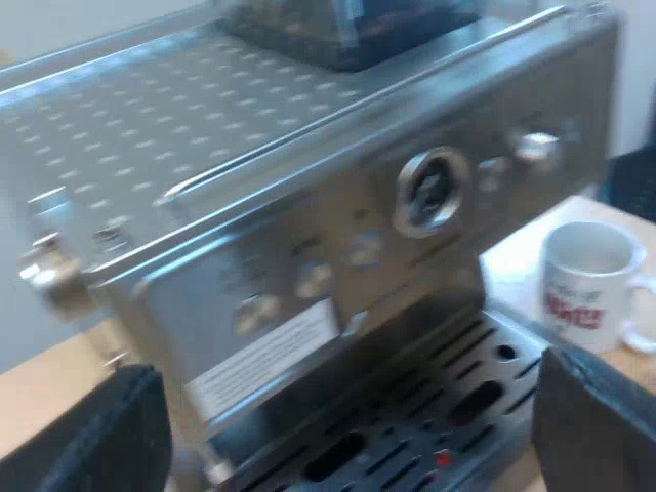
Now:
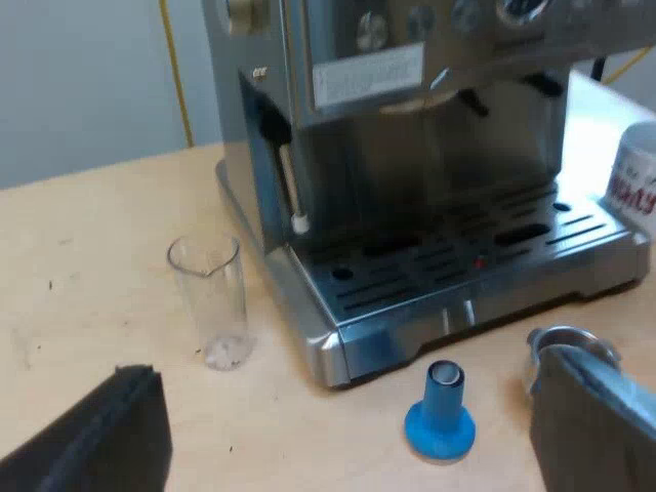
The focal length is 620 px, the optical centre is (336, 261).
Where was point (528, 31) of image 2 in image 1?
[443, 233]
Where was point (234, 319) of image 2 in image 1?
out of view
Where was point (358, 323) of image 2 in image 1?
out of view
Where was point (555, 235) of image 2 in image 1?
[513, 396]
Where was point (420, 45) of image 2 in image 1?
[325, 300]
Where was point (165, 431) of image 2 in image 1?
on the gripper
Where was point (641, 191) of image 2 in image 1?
[579, 308]
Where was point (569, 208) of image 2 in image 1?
[515, 352]
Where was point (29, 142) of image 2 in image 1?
out of view
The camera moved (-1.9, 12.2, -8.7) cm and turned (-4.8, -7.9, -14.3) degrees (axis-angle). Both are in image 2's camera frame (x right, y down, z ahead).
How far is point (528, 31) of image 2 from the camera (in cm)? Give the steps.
Match in image 1: (443, 233)
Lens distortion: small
Corrected for the turn = (443, 233) rotated by (4.8, 7.9, 14.3) degrees = (544, 219)
Parallax in y = 219 - 31 = 188 px
Pixels from centre = 219 - 261 = -42 px
Depth = (focal length × move down - pixels from centre × move ahead) / parallax = (620 × 12.2 - (-42) × (-8.7)) / 188 = (7564 - 365.4) / 188 = 7198.6 / 188 = 38.3 cm
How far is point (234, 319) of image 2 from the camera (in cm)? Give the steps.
Match in image 1: out of view, so can't triangulate
Depth by eye ≈ 48.6 cm
